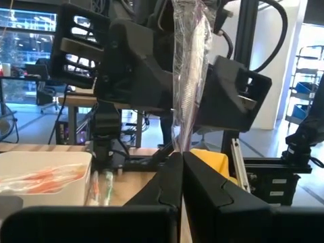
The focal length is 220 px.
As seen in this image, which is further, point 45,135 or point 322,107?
point 45,135

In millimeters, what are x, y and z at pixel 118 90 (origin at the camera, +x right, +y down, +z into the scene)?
(-31, -22, 156)

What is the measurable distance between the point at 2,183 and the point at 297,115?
4664 millimetres

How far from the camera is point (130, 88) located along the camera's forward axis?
0.148 metres

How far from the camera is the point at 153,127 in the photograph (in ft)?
10.709

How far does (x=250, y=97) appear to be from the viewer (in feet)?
0.692

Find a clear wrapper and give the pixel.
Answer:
[189,74]

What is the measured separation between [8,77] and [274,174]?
432.9 centimetres

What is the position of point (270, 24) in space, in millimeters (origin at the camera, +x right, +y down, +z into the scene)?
(1945, -1751, 3882)

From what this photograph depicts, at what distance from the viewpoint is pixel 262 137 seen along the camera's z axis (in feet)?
12.405

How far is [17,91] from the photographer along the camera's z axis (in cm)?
387.3

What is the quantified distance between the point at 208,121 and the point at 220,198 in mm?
106

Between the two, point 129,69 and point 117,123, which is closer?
point 129,69

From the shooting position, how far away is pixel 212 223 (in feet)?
0.204

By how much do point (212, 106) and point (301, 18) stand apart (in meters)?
4.814

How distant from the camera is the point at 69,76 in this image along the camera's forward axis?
175mm

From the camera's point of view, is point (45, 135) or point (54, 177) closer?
point (54, 177)

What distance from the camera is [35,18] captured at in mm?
3832
